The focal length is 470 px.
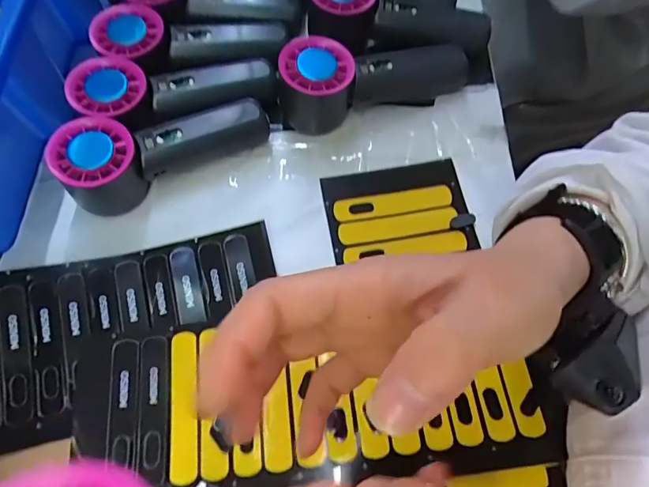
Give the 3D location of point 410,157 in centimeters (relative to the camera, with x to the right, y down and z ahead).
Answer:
(6.9, -6.8, 37.3)

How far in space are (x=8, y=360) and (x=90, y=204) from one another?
0.12 metres

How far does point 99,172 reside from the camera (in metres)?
0.32

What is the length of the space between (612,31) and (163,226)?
53.5 cm

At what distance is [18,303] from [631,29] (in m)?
0.66

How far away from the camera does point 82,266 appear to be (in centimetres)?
33.1

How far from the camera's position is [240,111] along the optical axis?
36.3 cm

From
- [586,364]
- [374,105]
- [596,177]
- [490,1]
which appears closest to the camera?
[586,364]

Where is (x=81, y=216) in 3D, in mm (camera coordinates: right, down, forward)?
(-186, -21, 358)

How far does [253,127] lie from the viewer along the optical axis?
0.37 meters

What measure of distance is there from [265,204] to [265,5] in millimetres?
188

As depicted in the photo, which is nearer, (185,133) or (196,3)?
(185,133)

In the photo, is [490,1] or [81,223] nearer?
[81,223]

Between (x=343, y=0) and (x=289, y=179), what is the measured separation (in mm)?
156

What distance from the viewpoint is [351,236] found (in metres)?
0.35

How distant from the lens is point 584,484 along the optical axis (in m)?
0.24

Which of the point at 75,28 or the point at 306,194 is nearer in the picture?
the point at 306,194

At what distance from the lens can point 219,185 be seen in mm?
375

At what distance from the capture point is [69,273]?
32.8 cm

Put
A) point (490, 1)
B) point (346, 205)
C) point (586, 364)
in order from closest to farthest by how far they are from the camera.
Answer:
point (586, 364) → point (346, 205) → point (490, 1)

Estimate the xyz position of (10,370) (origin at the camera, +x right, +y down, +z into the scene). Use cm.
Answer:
(-20.8, 8.4, 30.9)

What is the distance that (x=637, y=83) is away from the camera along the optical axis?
685mm

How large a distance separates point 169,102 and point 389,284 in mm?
282
